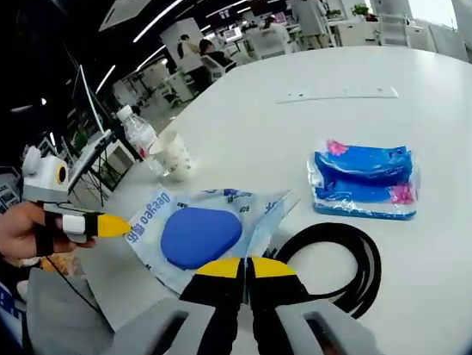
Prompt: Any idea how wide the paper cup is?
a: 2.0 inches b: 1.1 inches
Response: a

